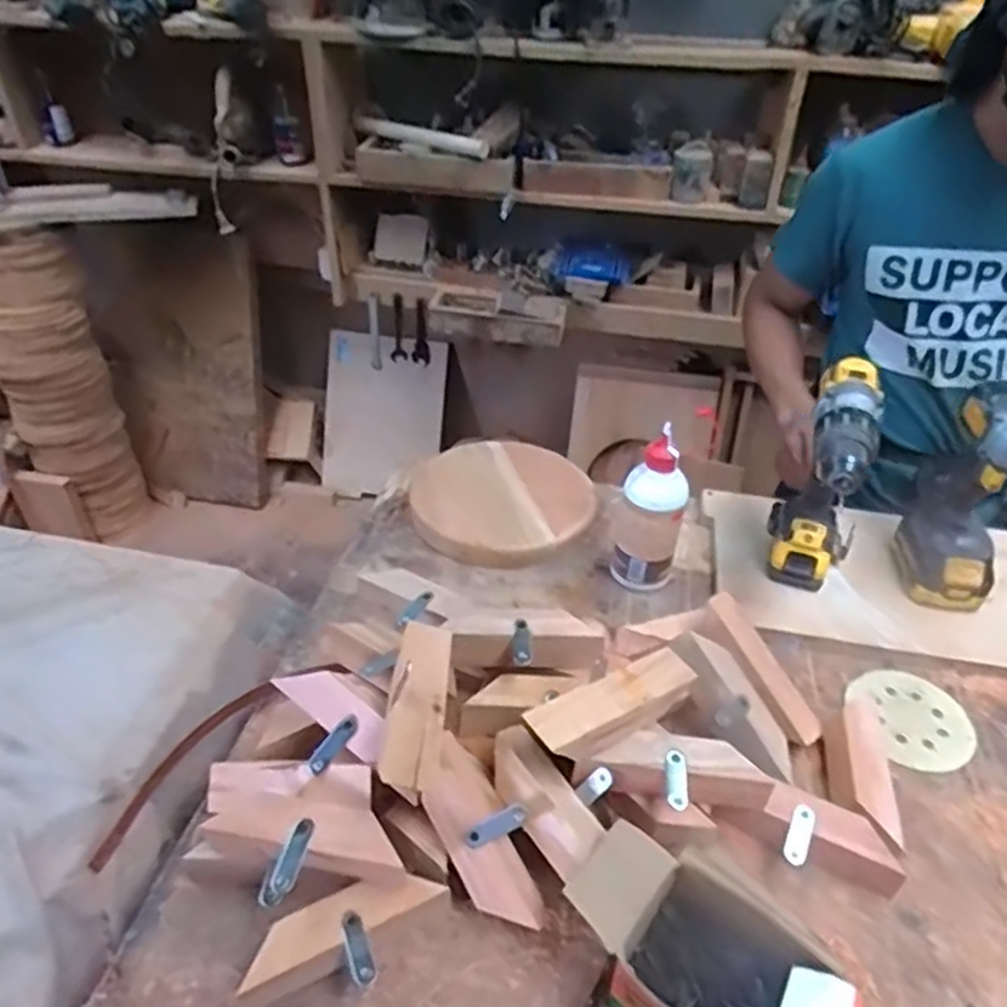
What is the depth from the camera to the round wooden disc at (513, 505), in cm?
103.2
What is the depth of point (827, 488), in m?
0.809
